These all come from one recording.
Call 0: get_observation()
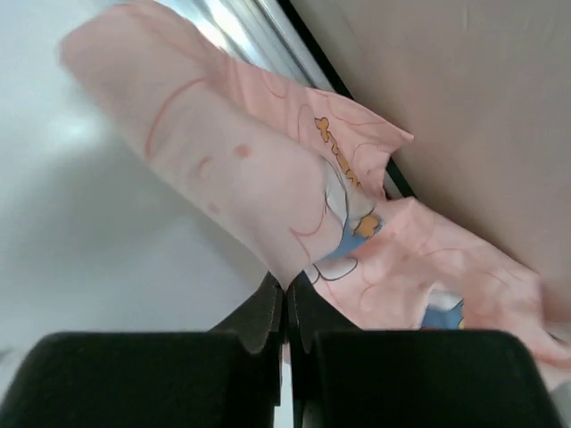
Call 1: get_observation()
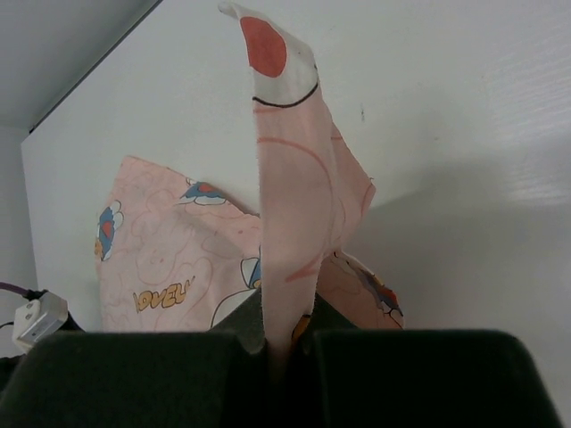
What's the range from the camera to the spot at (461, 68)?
211 mm
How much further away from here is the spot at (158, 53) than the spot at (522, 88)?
226 mm
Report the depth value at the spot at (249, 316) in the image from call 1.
88 mm
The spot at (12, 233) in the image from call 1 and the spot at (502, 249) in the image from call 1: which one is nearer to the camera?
the spot at (502, 249) in the image from call 1
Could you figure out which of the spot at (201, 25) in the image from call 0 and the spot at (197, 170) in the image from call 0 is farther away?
the spot at (201, 25) in the image from call 0
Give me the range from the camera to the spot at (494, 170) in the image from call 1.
203 mm
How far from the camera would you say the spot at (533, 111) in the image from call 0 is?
146 mm
